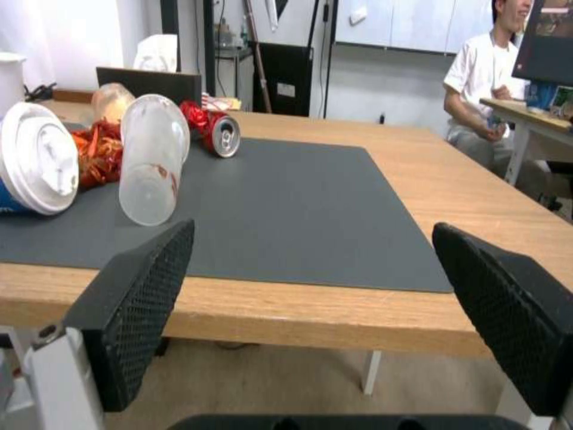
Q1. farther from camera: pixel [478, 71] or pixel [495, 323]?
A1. pixel [478, 71]

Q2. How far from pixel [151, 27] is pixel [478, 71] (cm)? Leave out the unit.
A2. 171

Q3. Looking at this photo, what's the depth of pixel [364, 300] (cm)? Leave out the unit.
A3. 24

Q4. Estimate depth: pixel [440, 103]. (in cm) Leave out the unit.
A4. 287

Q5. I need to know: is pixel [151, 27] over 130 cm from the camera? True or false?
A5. False.

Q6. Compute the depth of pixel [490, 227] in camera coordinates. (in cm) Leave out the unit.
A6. 36

